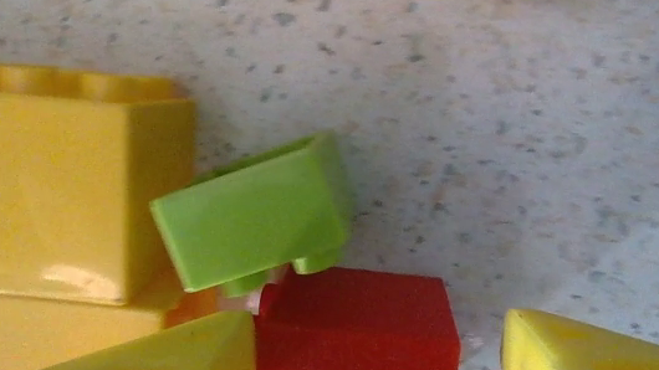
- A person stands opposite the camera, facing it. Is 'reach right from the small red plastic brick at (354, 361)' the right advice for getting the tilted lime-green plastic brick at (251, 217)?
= yes
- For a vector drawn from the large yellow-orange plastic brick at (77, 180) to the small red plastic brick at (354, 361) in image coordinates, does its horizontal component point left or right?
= right
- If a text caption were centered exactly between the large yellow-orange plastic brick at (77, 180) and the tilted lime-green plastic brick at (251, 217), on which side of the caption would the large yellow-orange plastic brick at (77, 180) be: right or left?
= left
